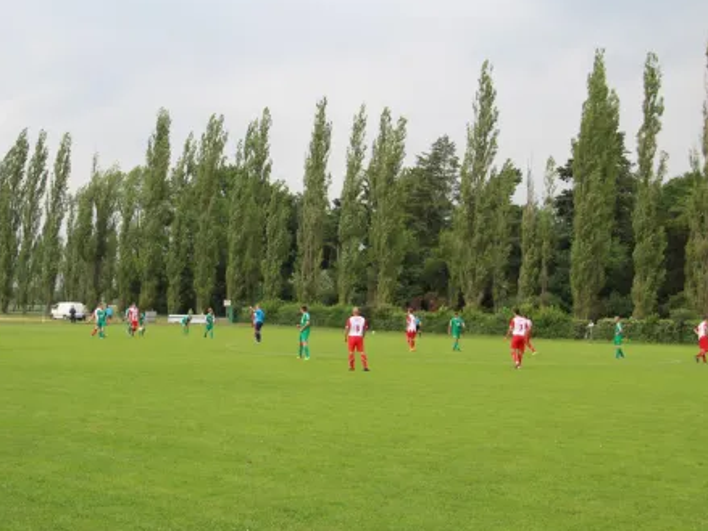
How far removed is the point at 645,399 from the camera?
1696 centimetres

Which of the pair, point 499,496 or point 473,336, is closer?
point 499,496

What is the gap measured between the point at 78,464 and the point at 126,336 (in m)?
36.5

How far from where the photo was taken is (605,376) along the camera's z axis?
916 inches

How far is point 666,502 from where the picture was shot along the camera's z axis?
763 cm

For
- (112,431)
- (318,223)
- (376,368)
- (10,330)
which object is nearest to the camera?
(112,431)

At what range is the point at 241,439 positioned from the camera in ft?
33.4

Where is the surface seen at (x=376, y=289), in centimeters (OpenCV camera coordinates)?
(184, 200, 6907)

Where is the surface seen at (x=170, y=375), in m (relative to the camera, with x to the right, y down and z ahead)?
(-4.34, 2.59, 19.42)

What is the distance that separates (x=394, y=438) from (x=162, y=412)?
3823 mm

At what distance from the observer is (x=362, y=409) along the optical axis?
13772 millimetres

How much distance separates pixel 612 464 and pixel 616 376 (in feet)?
48.0

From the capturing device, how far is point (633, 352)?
1554 inches

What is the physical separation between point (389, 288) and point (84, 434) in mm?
57821

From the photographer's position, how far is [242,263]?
74.8 m

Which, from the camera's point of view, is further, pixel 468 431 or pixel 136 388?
pixel 136 388

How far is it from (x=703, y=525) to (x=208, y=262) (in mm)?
69658

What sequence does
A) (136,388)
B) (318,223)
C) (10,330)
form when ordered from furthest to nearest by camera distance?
(318,223) → (10,330) → (136,388)

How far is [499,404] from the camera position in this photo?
600 inches

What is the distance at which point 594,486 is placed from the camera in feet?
26.9

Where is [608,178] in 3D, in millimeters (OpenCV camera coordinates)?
(17860, -6123, 59676)

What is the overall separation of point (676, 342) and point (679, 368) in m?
26.1

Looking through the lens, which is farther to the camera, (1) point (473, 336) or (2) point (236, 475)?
(1) point (473, 336)
